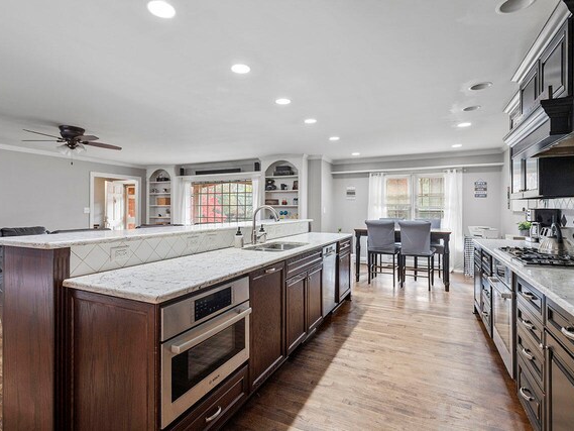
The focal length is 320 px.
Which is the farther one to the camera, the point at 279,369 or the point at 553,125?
the point at 279,369

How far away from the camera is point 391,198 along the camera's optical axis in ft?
22.8

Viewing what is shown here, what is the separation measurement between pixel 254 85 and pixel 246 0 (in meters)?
1.16

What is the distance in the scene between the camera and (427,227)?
4.91 m

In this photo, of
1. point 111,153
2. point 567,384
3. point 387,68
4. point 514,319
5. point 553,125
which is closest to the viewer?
point 567,384

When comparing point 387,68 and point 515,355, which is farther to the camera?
point 387,68

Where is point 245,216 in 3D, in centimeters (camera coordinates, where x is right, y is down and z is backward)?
(-100, 2, -761)

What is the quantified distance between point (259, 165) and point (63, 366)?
6.01 m

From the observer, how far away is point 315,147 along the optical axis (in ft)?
19.1

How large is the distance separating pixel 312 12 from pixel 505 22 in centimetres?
117

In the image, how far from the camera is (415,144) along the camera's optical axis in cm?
555

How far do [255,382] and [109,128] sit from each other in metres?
4.00

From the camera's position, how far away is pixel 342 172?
7203 millimetres

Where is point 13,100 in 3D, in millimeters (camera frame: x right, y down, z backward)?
(-2816, -1185, -3167)

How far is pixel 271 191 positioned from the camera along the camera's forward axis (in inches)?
271

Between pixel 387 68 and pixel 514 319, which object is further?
pixel 387 68

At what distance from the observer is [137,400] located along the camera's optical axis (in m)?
1.32

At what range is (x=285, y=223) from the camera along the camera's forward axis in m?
4.02

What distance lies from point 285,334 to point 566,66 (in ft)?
7.88

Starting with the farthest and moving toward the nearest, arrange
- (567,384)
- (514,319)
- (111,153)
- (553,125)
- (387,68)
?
(111,153)
(387,68)
(514,319)
(553,125)
(567,384)

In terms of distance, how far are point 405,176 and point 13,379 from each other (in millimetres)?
6741

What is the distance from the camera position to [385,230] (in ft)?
17.0

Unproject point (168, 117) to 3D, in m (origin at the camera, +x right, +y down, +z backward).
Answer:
(-1.46, -1.21, -3.86)
